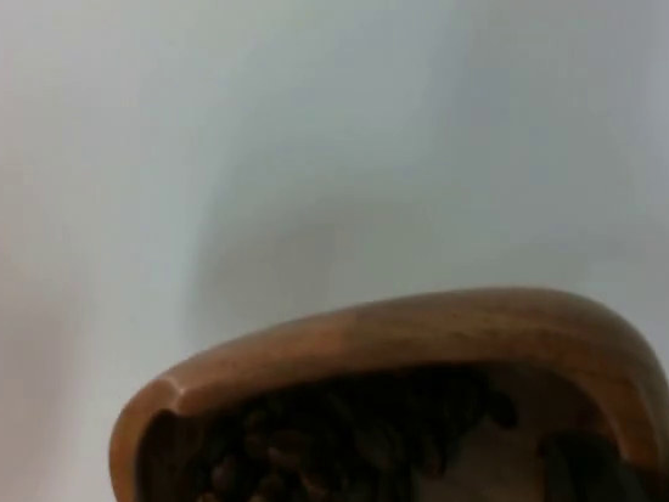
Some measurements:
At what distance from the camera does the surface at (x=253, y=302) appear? About 19.1 centimetres.
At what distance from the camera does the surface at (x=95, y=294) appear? About 19.7 centimetres.
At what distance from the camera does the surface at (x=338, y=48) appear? About 18.6 centimetres.
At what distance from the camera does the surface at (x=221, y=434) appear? About 12.8 centimetres.
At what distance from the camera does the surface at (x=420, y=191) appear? About 18.4 centimetres.
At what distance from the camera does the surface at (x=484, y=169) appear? About 18.2 centimetres.
